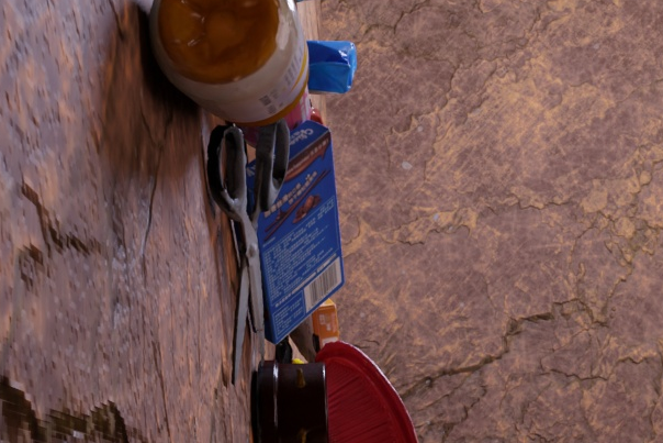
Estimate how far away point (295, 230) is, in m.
0.731
